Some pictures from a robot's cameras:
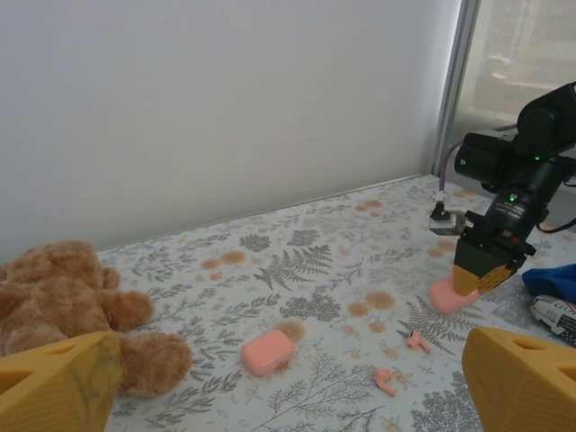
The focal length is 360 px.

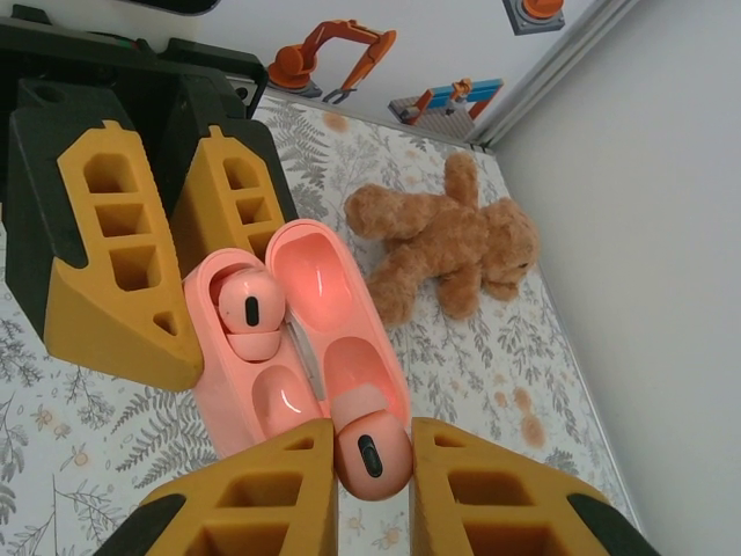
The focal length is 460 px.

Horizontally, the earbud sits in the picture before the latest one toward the right.
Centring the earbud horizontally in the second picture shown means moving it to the right.
